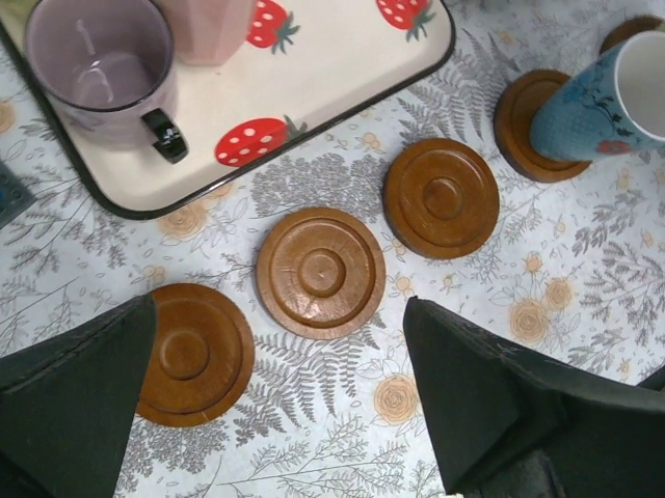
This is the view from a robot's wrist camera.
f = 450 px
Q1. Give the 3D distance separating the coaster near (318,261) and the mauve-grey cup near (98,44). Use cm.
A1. Around 23.9 cm.

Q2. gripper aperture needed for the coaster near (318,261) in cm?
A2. Around 10.8 cm.

